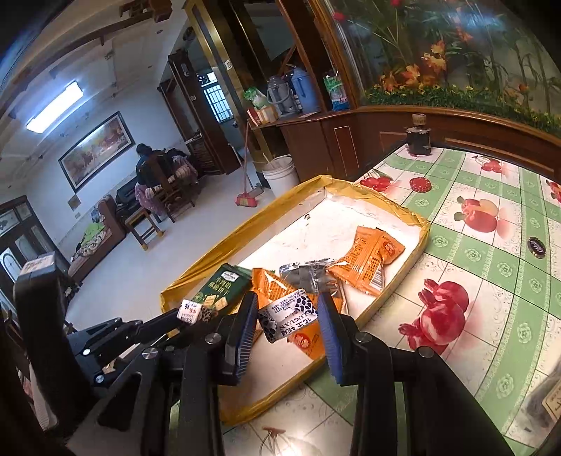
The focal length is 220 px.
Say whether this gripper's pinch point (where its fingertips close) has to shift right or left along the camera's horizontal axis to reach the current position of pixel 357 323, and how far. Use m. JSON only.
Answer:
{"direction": "right", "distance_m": 0.056}

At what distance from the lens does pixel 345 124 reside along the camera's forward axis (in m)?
1.181

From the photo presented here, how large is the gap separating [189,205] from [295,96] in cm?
235.8

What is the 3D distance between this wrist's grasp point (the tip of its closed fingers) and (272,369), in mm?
100

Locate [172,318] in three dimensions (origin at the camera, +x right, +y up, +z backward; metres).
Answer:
(-0.105, -0.071, -0.172)

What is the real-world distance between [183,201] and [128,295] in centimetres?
170.2

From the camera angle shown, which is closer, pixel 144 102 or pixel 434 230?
pixel 434 230

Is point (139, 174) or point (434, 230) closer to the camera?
point (434, 230)

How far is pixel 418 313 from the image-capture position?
0.171 m

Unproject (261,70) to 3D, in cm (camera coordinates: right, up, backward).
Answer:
(-23.6, 163.8, -157.9)

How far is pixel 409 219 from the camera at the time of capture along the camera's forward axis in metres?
0.226

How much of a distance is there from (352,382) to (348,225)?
243 mm

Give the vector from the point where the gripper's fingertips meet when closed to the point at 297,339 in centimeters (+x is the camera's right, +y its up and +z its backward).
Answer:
(0.9, -4.9, -4.7)

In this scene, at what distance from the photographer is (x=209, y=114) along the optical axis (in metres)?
2.987

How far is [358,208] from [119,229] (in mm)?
4561

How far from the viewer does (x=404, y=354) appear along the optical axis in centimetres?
6.8

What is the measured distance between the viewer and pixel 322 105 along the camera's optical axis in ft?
4.095

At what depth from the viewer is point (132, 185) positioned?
3.518m

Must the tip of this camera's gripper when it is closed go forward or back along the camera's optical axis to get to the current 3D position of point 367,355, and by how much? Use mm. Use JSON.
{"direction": "back", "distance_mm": 62}

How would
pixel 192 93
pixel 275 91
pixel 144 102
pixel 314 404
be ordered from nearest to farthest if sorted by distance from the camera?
pixel 314 404
pixel 275 91
pixel 192 93
pixel 144 102

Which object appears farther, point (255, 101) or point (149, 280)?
point (149, 280)

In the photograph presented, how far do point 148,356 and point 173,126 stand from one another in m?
5.157

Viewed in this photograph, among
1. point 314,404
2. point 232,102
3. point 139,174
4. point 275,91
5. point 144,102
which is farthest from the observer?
point 144,102

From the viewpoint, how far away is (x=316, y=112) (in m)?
1.308

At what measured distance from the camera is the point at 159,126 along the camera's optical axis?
143.08 inches

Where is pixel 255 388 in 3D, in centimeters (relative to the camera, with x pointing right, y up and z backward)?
(-2.9, -13.9, -16.9)

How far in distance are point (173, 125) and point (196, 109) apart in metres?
1.461
